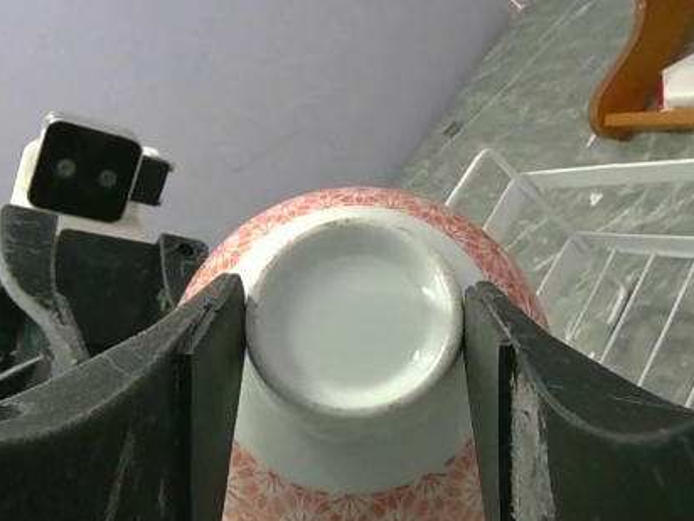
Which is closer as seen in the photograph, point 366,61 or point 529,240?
point 529,240

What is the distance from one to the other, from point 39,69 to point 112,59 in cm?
6.8

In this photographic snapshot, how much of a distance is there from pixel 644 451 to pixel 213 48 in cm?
72.1

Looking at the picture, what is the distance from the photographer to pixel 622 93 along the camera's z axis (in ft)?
1.567

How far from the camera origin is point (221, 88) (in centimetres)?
71.7

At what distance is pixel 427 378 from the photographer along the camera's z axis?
0.450 feet

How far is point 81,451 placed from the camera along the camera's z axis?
74 mm

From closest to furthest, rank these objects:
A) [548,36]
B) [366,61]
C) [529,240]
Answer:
1. [529,240]
2. [548,36]
3. [366,61]

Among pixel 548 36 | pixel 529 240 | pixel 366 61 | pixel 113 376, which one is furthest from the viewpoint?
pixel 366 61

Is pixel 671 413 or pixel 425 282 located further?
pixel 425 282

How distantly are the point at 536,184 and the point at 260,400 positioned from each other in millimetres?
256

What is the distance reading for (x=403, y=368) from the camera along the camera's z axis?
0.139m

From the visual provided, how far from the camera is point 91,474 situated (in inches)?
3.02

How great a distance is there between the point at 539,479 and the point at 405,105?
75.2 centimetres

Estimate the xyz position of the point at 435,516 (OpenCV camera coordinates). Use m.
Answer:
(0.019, 0.056, 0.148)

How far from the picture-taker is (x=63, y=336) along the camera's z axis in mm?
220

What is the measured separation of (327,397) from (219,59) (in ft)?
2.092

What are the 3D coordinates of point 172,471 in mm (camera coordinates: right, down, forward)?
(-26, 31, 103)

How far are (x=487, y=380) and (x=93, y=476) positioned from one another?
0.218 feet

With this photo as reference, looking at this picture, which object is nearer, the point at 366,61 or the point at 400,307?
the point at 400,307

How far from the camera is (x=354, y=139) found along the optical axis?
2.565 feet

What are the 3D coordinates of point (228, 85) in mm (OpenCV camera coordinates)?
(-129, -191, 718)

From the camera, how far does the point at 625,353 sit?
1.246 feet
